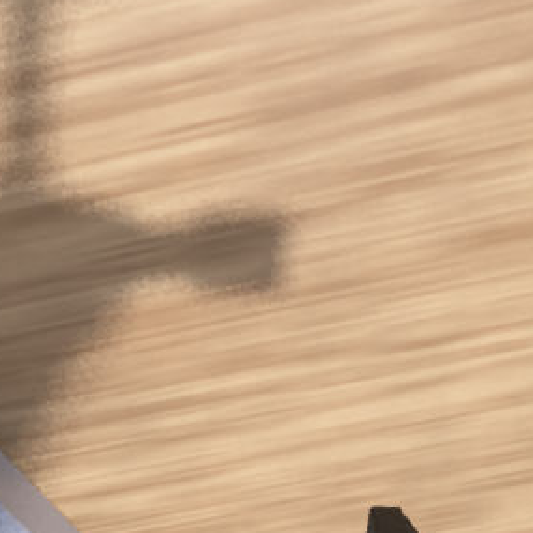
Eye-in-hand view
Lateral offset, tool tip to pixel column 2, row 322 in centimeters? 5.9cm left.
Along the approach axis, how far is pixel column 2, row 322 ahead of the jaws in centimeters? Approximately 13.9cm.
